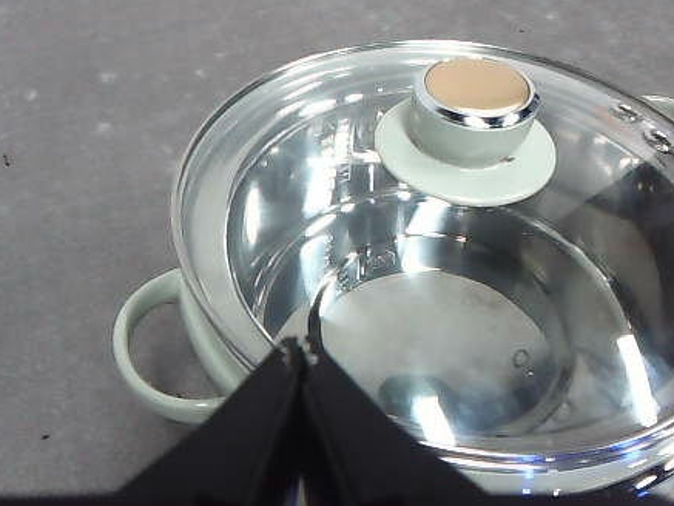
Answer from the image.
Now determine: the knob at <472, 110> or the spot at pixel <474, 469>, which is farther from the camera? the knob at <472, 110>
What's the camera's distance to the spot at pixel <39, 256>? ~453 mm
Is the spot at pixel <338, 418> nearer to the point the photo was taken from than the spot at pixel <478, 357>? yes
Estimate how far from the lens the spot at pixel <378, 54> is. ~368 mm
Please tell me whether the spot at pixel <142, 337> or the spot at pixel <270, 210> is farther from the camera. the spot at pixel <142, 337>
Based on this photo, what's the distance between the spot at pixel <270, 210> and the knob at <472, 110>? ~121 mm
